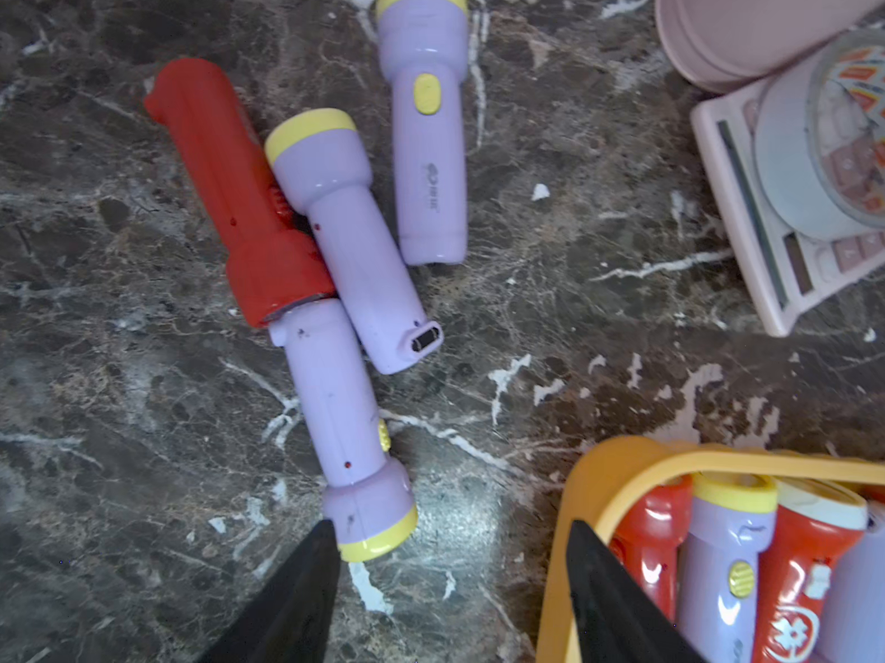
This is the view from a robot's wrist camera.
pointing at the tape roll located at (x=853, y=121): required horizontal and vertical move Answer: Right: 22.6 cm, then up: 8.8 cm.
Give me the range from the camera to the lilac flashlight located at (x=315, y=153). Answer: ~17.1 cm.
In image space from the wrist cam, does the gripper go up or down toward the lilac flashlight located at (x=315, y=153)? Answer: Up.
